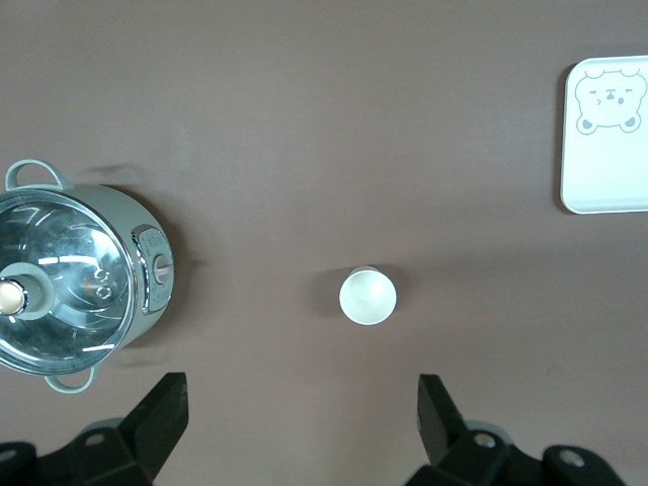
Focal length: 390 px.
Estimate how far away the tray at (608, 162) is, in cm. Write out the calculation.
True size ≈ 22.2 cm
Edges: (603, 58), (603, 213)
Size in pixels = 213 - 58 = 155 px
Depth = focal length · true size / size in pixels = 390 · 22.2 / 155 = 55.9 cm
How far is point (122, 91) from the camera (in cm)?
57.9
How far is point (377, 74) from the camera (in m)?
0.570
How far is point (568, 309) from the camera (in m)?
0.618
